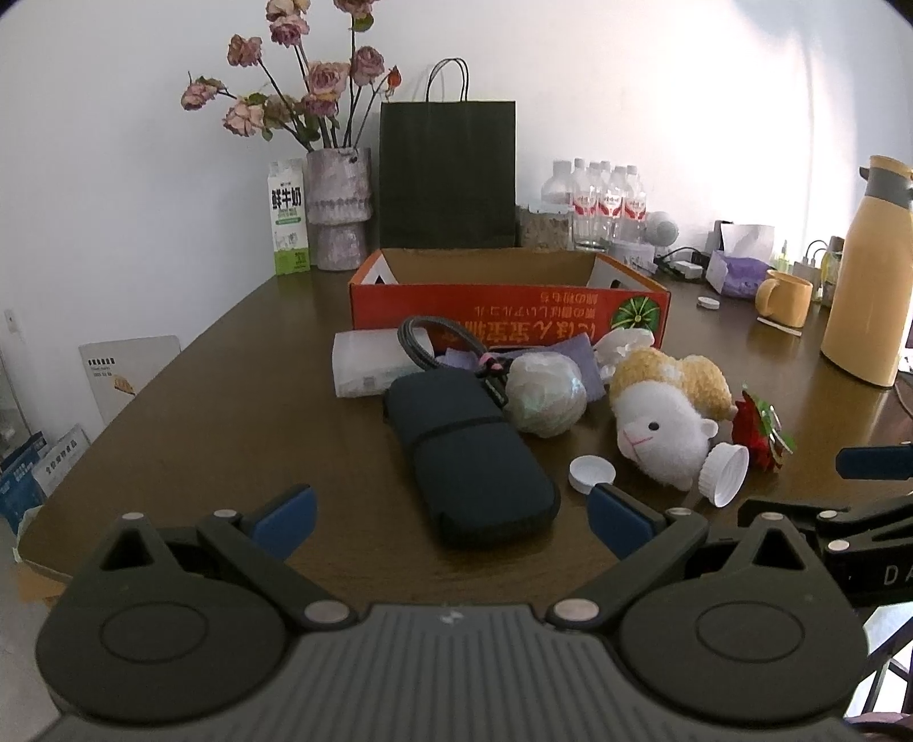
The true width of the dark pouch at pixel <486, 490> is 69 mm.
The dark pouch at pixel <486, 490> appears at a camera distance of 226 mm.
